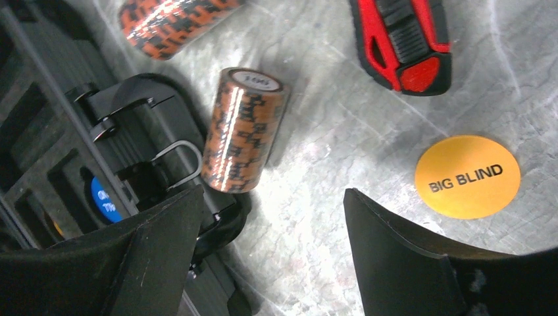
Q: If the gripper moves 6 cm in the direction it points, is it still short of the brown roll near (251, 100), or not?
A: no
Q: The brown roll near (251, 100), left or right of the fingertips, and how much in centimetres? A rough figure will do. Reply in plain English.
A: That's 1 cm left.
